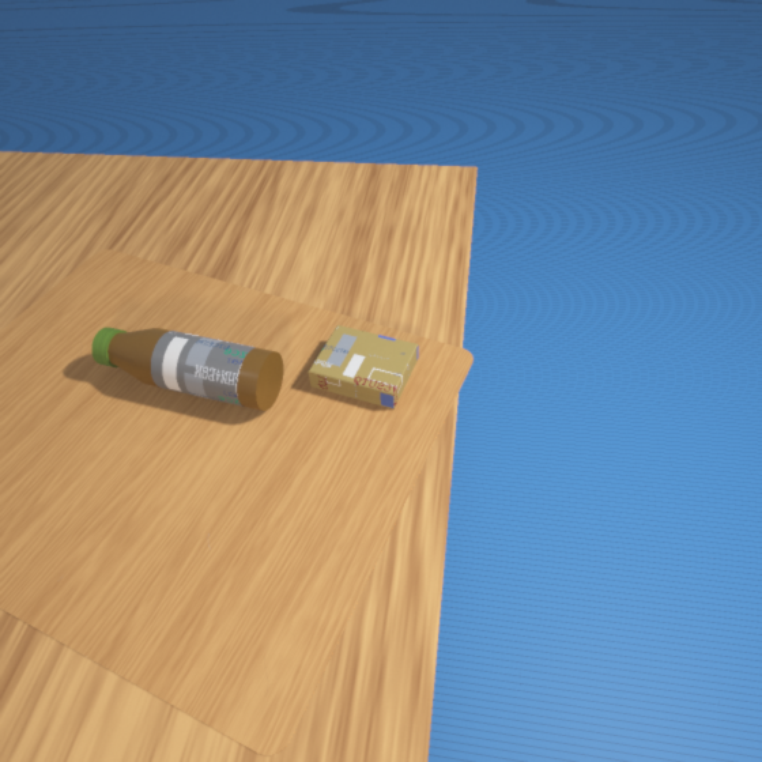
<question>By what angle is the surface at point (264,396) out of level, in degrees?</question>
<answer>Approximately 90 deg</answer>
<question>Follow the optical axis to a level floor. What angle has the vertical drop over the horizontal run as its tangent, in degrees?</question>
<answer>Approximately 48 deg</answer>
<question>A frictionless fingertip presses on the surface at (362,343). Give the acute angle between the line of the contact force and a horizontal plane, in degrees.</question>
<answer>Approximately 90 deg</answer>
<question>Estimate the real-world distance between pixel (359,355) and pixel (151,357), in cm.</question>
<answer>Approximately 15.2 centimeters</answer>
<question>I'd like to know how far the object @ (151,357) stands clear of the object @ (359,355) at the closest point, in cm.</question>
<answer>Approximately 2.1 centimeters</answer>
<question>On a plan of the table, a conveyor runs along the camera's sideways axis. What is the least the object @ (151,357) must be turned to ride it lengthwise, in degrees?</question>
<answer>Approximately 17 deg</answer>
